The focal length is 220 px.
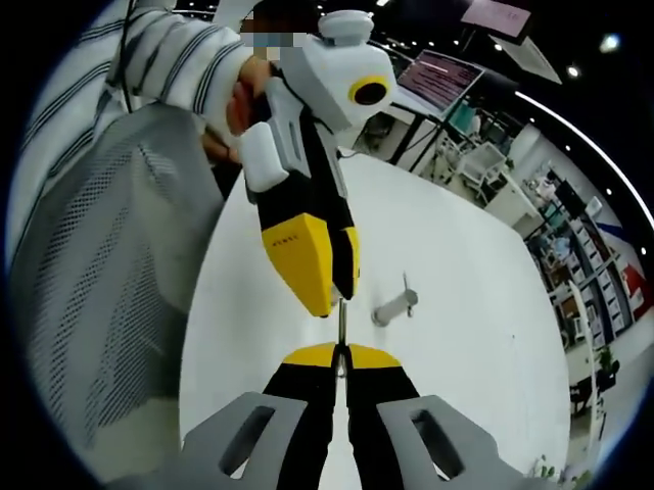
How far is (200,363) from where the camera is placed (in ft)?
0.499

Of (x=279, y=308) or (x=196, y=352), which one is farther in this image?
(x=279, y=308)

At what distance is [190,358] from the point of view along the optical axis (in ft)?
0.492

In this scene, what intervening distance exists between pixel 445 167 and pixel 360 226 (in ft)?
8.431

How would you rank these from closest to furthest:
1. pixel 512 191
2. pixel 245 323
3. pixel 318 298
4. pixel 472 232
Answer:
pixel 318 298 < pixel 245 323 < pixel 472 232 < pixel 512 191

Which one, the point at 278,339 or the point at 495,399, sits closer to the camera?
the point at 278,339

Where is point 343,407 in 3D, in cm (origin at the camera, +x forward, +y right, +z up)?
(17.7, 0.7, -15.9)

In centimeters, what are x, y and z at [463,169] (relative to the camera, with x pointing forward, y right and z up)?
(196.3, 137.7, 87.4)

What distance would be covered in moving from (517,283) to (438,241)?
0.368 m

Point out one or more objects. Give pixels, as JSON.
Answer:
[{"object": "striped sleeve", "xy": [152, 51]}, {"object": "thin metal cotter pin", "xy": [341, 325]}]

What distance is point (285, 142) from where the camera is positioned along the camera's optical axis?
9.0 centimetres

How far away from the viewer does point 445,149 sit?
214.5 cm

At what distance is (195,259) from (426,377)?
0.325 meters

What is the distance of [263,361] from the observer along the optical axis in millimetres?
179

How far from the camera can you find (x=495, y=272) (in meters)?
0.455

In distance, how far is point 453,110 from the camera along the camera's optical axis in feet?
4.403

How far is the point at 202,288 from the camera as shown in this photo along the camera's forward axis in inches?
7.71

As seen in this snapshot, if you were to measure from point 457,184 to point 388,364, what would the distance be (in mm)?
3498
